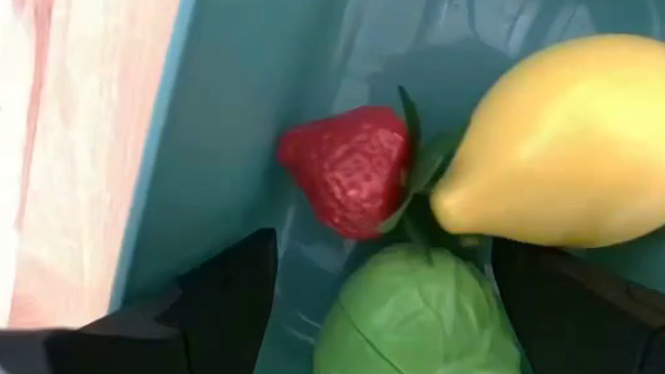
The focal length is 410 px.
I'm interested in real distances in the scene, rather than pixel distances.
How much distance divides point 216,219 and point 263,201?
20mm

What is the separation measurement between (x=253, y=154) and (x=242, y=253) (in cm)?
2.3

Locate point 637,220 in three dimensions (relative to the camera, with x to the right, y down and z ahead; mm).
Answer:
(54, 6, 71)

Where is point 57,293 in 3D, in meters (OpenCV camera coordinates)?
(-0.094, 0.036, 0.143)

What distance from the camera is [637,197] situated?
0.069 meters

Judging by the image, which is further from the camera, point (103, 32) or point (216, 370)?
point (103, 32)

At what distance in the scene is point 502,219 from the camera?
78 millimetres

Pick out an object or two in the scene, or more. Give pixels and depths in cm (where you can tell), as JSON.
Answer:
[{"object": "green ball", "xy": [412, 323], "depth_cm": 8.3}, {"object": "tub", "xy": [228, 108]}, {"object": "yellow lemon", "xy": [590, 140], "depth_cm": 6.7}, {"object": "red strawberry", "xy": [349, 171], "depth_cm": 9.1}]

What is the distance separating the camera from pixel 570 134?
0.224ft

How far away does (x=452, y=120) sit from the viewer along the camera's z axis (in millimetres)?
109

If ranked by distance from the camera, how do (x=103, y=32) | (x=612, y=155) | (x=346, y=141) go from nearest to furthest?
(x=612, y=155), (x=346, y=141), (x=103, y=32)

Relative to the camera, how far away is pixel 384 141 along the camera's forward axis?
0.091 meters

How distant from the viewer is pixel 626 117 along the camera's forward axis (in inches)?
2.59

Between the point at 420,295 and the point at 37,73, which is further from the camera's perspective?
the point at 37,73

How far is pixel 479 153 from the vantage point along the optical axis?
0.253ft

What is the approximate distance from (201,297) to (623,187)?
0.073 metres

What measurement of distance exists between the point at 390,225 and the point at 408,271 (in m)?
0.011

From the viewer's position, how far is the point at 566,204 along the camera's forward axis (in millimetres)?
72
